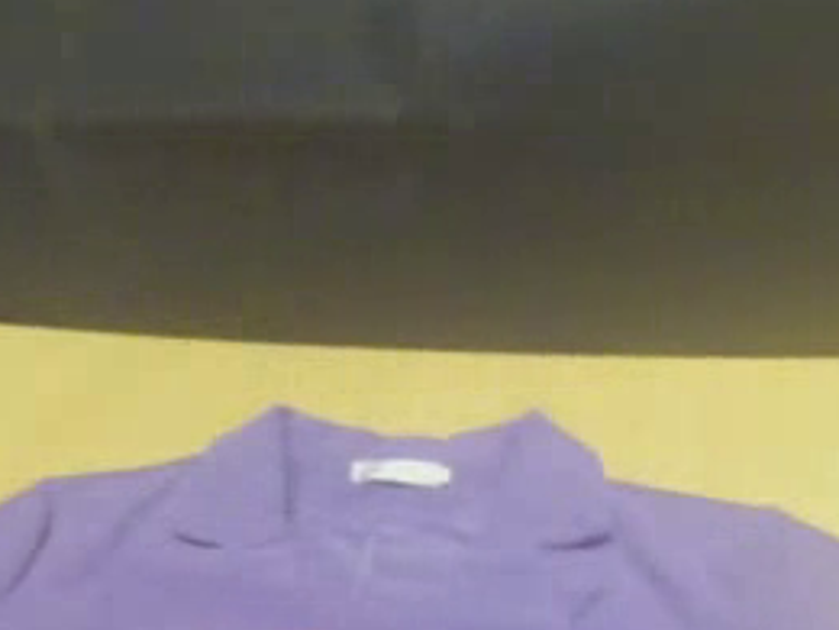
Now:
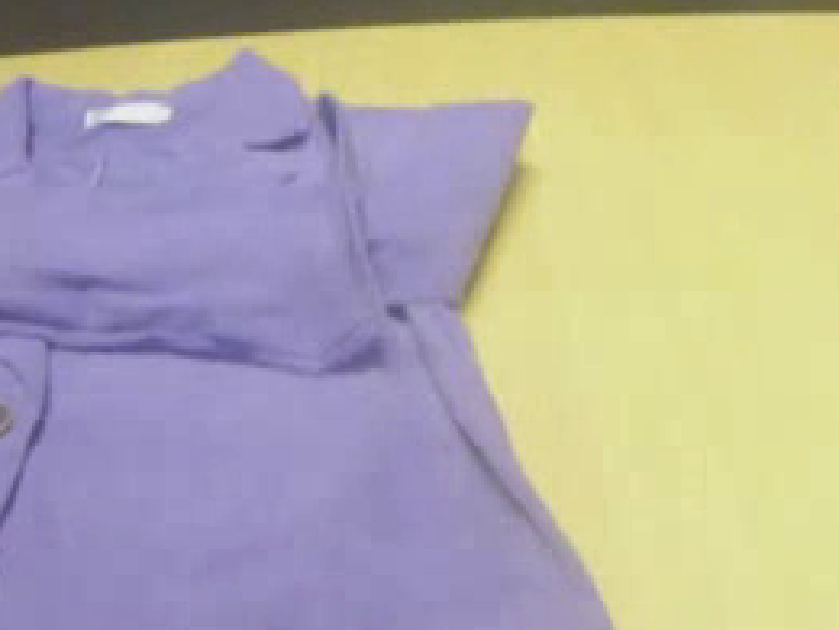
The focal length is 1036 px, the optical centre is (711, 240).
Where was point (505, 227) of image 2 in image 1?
out of view
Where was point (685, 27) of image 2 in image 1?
out of view
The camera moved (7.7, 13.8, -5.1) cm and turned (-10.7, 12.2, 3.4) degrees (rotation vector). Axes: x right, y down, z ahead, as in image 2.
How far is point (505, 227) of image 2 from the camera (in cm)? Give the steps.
In image 1: out of view, so can't triangulate
Estimated depth: about 46.9 cm
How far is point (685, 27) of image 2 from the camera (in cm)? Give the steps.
In image 1: out of view, so can't triangulate
Estimated depth: about 73.2 cm
